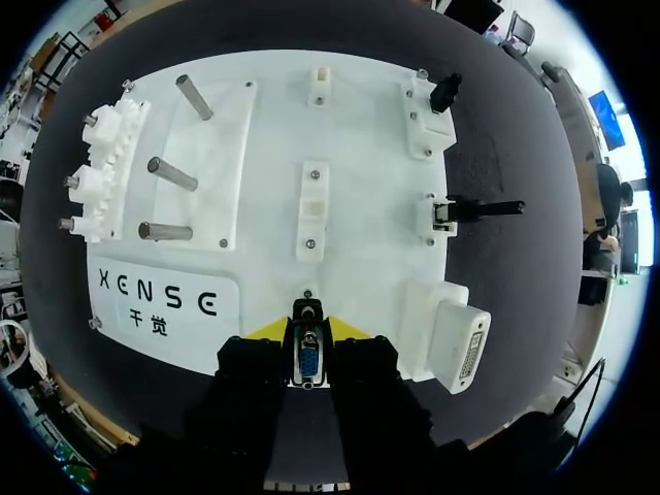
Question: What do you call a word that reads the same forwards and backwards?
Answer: A palindrome

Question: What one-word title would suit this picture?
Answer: Connectors

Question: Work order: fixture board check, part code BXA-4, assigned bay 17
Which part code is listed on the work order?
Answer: The part code listed is BXA-4.

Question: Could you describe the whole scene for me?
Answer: A white board fitted with metal pegs, small white mounts and several connectors sits on a dark round table, seen through a wide-angle lens. A black gripper with yellow inner pads reaches in from the bottom. Around the table there is a cluttered room with desks, a chair and screens.

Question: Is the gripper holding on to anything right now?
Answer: Yes, it has a dark connector with a blue multi-pin face between its fingers.

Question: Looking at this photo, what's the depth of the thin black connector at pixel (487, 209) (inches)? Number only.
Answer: 3

